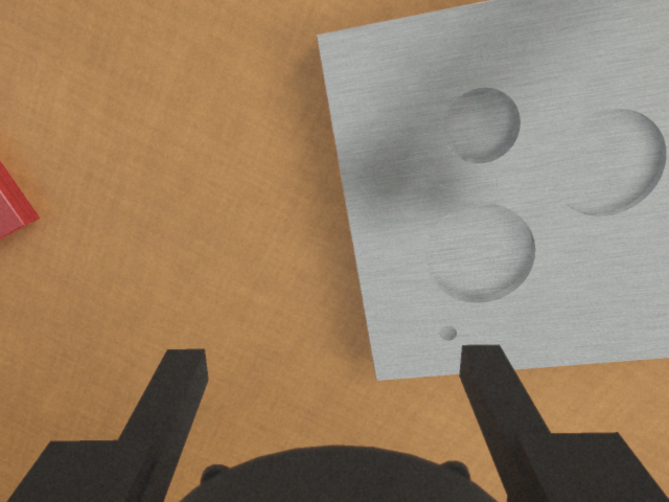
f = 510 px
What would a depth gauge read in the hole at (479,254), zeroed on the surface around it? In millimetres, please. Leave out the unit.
6
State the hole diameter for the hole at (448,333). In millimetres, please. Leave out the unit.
7
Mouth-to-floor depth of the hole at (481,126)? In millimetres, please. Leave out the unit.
9
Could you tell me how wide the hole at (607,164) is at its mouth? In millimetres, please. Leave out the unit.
40
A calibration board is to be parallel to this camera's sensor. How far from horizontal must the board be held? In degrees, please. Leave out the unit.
22
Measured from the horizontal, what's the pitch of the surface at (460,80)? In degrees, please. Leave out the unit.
0
